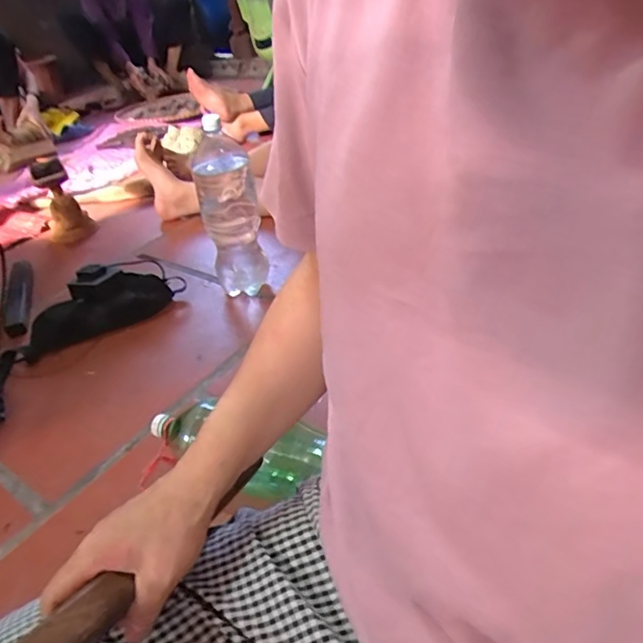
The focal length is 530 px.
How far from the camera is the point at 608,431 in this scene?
0.132m

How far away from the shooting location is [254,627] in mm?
343

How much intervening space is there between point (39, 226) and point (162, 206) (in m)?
0.374

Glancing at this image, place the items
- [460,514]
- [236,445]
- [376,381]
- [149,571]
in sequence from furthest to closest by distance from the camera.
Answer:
[236,445] → [149,571] → [376,381] → [460,514]

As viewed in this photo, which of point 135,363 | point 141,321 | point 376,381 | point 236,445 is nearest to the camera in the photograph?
point 376,381

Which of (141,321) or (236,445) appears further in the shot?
(141,321)

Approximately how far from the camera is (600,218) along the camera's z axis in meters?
0.152

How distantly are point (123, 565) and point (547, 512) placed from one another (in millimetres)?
291

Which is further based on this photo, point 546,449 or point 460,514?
point 460,514

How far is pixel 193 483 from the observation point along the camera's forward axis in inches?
14.44

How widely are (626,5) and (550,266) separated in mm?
73

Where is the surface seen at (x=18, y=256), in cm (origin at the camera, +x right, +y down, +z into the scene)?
(-72.1, -15.4, 125.2)

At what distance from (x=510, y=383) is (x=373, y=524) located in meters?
0.133

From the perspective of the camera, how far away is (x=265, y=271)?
106.2 cm

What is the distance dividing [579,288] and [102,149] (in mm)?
2461

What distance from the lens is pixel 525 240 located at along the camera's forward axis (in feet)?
0.531

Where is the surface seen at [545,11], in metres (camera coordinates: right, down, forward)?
(0.068, -0.094, 0.160)

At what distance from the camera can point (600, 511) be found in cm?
14.3

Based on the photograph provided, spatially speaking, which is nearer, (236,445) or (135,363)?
(236,445)

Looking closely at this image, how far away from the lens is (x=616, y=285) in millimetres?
144

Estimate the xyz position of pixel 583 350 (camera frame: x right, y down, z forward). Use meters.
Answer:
(0.071, 0.008, 0.143)

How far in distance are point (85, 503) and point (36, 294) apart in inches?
25.68

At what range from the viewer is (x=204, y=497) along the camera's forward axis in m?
0.365
